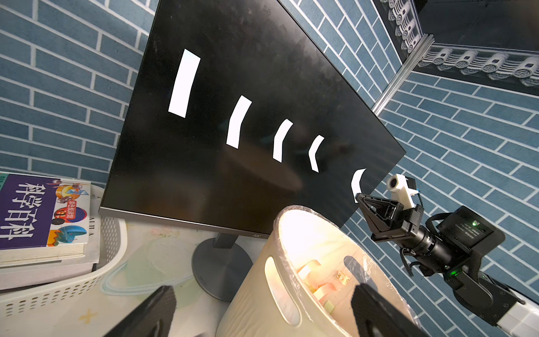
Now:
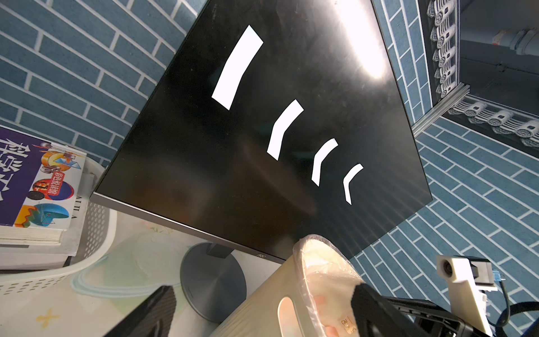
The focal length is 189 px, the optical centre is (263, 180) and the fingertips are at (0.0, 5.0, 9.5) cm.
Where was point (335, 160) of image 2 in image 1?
[296, 137]
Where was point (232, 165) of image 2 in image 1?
[218, 163]
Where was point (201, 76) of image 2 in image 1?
[160, 96]
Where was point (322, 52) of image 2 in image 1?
[251, 52]
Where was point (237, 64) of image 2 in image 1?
[183, 81]
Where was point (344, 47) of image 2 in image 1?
[270, 42]
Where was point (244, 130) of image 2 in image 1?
[207, 130]
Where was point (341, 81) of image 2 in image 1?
[276, 71]
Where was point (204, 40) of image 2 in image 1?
[154, 69]
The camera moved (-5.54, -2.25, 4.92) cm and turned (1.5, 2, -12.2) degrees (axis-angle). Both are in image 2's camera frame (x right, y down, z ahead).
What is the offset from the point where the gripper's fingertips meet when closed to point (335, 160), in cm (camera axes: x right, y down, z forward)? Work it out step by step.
In image 1: (296, 137)
Lens distortion: small
Corrected for the turn = (296, 137) rotated by (-1.5, -2, 12.2) degrees = (297, 150)
Parallax in x = 297 - 335 = -38 px
Pixels from centre = 297 - 263 = 34 px
Depth = (focal length × move right - pixels from centre × move ahead) / parallax = (189 × (-5.54) - 34 × 4.92) / (-38) = (-1047.06 - 167.28) / (-38) = -1214.34 / (-38) = 32.0 cm
Right of the camera ≈ 12.3 cm
Down from the camera ≈ -3.2 cm
Offset = (right, down, depth) - fingertips = (12.3, -3.2, 32.0) - (0.0, 5.0, 9.5) = (12.3, -8.2, 22.5) cm
Between the fingers? no
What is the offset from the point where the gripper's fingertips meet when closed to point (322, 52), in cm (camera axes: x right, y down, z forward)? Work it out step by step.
In image 1: (251, 52)
Lens distortion: small
Corrected for the turn = (251, 52) rotated by (-1.5, -2, 12.2) degrees = (271, 59)
Parallax in x = 271 - 322 = -51 px
Pixels from centre = 271 - 263 = 8 px
Depth = (focal length × move right - pixels from centre × move ahead) / parallax = (189 × (-5.54) - 8 × 4.92) / (-51) = (-1047.06 - 39.36) / (-51) = -1086.42 / (-51) = 21.3 cm
Right of the camera ≈ 6.7 cm
Down from the camera ≈ -13.5 cm
Offset = (right, down, depth) - fingertips = (6.7, -13.5, 21.3) - (0.0, 5.0, 9.5) = (6.7, -18.5, 11.8) cm
Between the fingers? no
